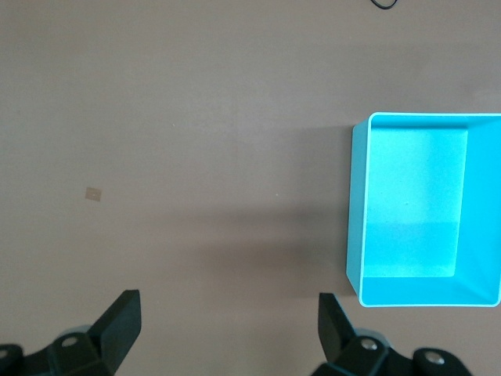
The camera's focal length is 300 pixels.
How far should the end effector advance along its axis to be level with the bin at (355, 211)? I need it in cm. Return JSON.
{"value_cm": 37.6}
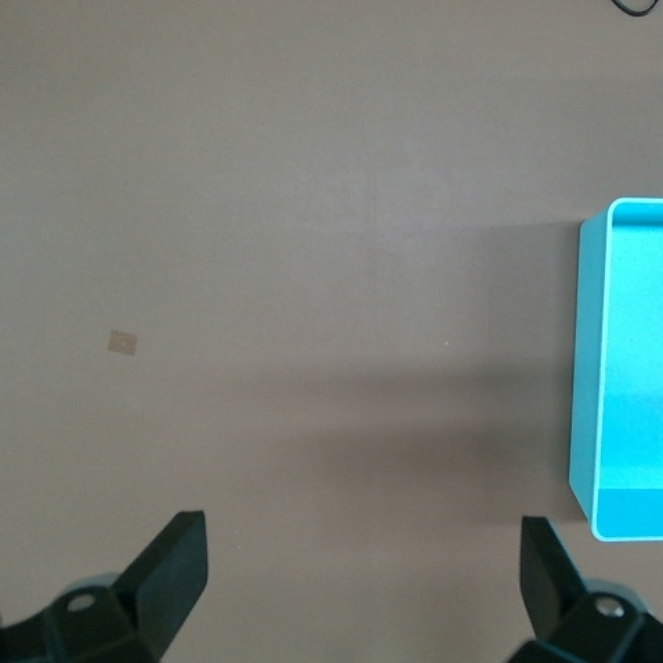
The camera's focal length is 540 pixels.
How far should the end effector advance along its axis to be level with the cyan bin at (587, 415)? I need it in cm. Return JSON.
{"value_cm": 36.0}
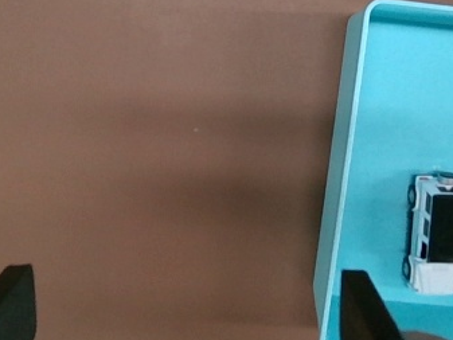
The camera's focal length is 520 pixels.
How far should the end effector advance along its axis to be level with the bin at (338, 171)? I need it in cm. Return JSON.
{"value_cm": 30.5}
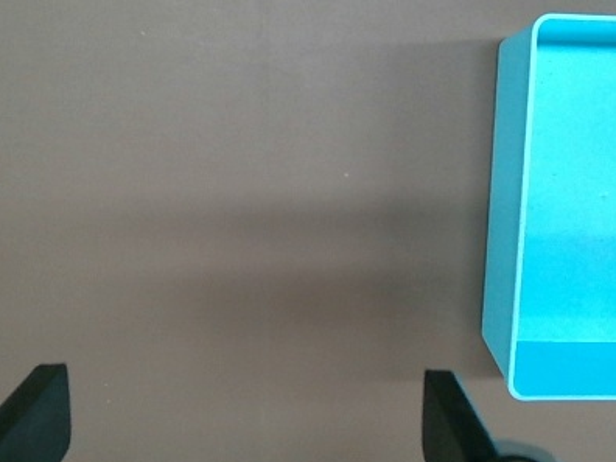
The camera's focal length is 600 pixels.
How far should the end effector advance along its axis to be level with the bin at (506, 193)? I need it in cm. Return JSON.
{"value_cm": 37.0}
